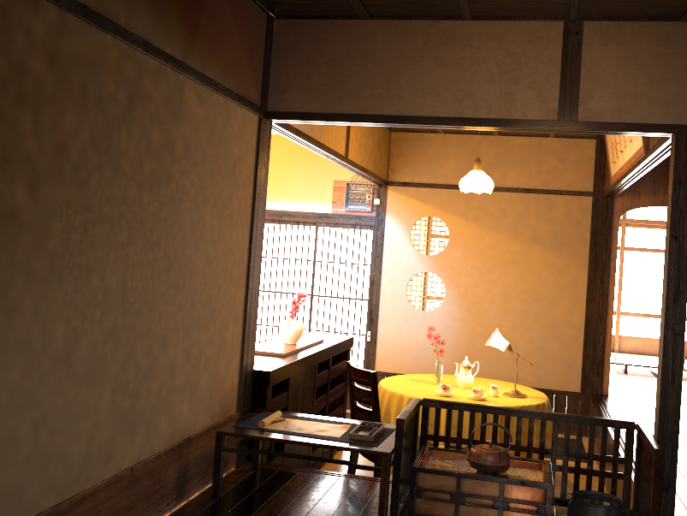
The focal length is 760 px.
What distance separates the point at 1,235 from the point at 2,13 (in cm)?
66

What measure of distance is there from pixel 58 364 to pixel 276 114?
219 cm

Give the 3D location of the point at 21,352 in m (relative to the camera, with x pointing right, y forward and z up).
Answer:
(-1.02, 2.47, -0.30)

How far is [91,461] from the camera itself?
2924 mm

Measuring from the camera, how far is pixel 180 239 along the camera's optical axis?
3497mm

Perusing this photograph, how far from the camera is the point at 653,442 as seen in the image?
11.3ft

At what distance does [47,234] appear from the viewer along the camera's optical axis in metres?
2.54

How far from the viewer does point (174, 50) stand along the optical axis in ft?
10.8

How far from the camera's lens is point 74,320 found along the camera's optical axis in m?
2.74

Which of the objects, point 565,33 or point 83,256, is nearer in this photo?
point 83,256

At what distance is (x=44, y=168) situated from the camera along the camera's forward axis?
2494mm

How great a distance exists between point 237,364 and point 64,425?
162 centimetres

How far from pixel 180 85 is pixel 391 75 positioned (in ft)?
4.43

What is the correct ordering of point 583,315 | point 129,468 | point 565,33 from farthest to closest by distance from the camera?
point 583,315
point 565,33
point 129,468

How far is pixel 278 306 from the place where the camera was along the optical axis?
1057 cm

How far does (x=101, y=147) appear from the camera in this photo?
9.20 feet

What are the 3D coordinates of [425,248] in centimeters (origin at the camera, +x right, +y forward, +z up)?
(133, 1219, 15)

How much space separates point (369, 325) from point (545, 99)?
14.9 feet

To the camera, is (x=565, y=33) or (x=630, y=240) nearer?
(x=565, y=33)

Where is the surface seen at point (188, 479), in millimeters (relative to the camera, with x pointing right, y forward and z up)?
(-751, 3760, -1076)

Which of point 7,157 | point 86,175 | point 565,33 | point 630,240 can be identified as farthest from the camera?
point 630,240

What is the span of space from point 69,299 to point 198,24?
4.89 ft

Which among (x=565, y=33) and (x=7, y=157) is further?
(x=565, y=33)
